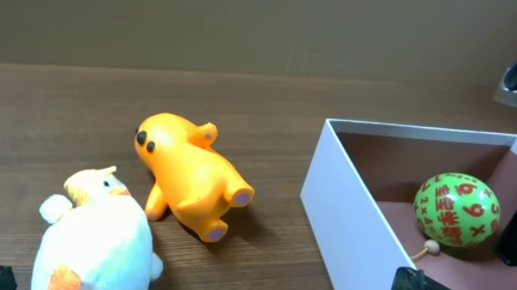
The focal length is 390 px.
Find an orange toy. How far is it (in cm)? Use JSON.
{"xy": [199, 187], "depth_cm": 30.6}
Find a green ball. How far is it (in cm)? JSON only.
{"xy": [456, 200], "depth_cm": 32.5}
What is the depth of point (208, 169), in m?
0.313
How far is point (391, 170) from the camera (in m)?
0.376
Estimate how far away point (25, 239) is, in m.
0.311
